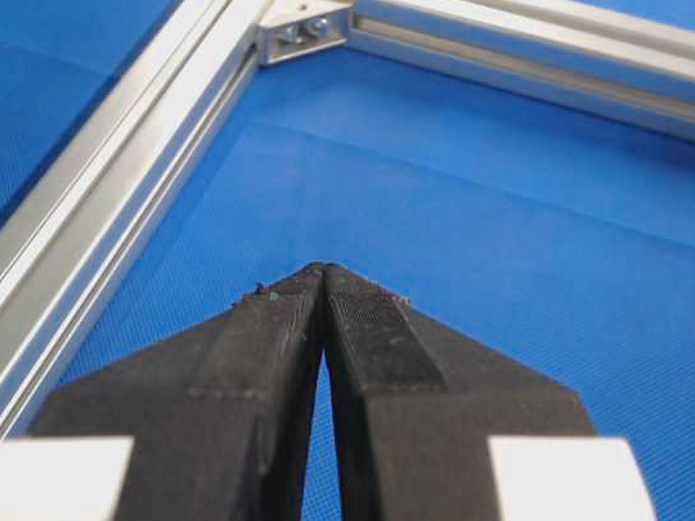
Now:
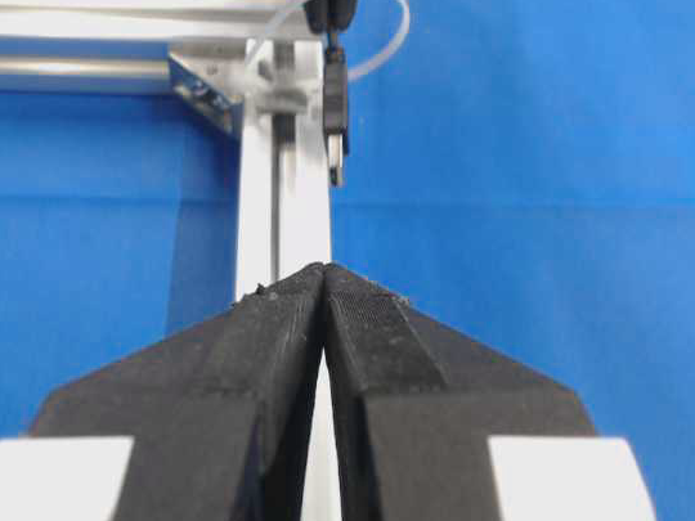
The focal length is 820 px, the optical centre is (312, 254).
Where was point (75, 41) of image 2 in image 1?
[689, 83]
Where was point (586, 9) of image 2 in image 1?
out of view
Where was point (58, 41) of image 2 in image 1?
[672, 80]
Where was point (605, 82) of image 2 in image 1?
out of view
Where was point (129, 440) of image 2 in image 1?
on the gripper
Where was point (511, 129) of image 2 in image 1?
out of view
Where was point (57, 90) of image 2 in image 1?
[637, 124]
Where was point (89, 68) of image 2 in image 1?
[683, 111]
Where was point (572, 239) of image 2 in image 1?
out of view
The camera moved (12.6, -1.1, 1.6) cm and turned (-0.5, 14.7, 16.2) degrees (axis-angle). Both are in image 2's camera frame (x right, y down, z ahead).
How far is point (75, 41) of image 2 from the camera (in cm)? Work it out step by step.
Same point in image 1: (689, 83)
Lens distortion: small
Corrected for the turn = (689, 83) rotated by (0.5, -14.7, -16.2) degrees = (402, 24)
Parallax in x = 402 - 75 = 327 px
Pixels from centre = 402 - 312 = 90 px
Depth = (focal length * move right - pixels from centre * move ahead) / parallax = (820 * 12.6 - 90 * 1.6) / 327 = (10332 - 144) / 327 = 10188 / 327 = 31.2 cm
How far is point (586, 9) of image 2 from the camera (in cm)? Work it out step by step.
Same point in image 1: out of view, so can't triangulate
Estimated depth: about 39.5 cm
